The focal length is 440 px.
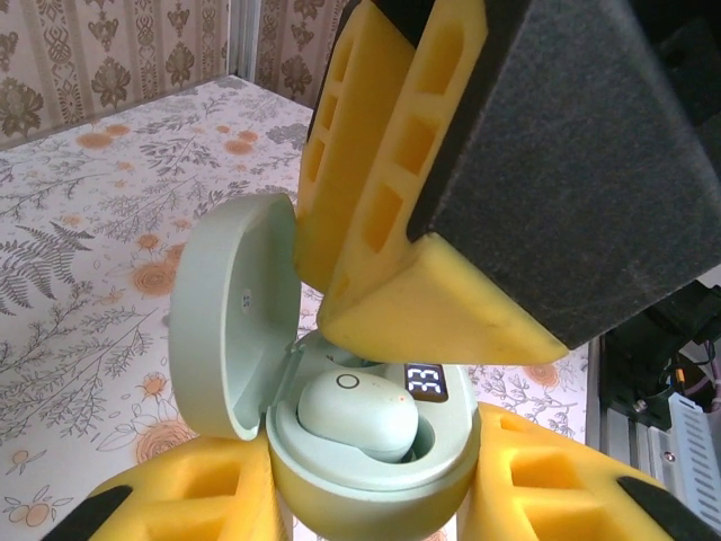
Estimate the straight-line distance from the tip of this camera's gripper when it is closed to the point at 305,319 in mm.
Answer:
346

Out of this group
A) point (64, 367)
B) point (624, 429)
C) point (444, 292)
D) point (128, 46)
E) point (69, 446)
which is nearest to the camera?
point (444, 292)

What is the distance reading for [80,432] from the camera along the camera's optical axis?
1.010 ft

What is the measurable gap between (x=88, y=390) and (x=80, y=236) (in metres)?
0.184

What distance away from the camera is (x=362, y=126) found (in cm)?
9.4

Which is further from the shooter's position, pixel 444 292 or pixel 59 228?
pixel 59 228

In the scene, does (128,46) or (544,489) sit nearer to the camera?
(544,489)

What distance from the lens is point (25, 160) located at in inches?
19.84

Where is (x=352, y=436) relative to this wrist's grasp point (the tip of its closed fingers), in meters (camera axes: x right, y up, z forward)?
(-0.004, 0.008, -0.023)

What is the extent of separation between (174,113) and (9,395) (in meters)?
0.483

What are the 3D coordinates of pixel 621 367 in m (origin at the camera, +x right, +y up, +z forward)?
(0.283, -0.107, 0.480)

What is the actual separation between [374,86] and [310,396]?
63 millimetres

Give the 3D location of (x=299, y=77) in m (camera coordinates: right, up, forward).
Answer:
(-0.126, 0.375, 0.845)

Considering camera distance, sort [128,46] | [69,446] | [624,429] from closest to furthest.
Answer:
[69,446], [624,429], [128,46]

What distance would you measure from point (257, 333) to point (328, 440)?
0.025 m

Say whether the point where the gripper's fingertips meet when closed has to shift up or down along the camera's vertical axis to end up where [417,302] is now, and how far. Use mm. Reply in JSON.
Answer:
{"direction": "up", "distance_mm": 30}

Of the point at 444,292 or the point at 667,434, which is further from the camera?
the point at 667,434

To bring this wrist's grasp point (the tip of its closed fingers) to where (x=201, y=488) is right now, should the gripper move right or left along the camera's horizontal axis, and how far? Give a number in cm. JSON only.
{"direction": "left", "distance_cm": 2.8}

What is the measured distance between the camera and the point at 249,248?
0.243ft

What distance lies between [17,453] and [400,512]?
0.335 m

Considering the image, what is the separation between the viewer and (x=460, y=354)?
0.238ft

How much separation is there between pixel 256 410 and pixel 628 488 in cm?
6.1

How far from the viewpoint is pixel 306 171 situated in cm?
10.6

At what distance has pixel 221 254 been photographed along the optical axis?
0.218 feet

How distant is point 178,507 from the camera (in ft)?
0.209

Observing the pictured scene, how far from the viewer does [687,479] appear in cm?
40.4

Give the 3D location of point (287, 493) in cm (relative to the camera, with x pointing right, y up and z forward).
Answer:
(-1.3, -3.6, 7.2)
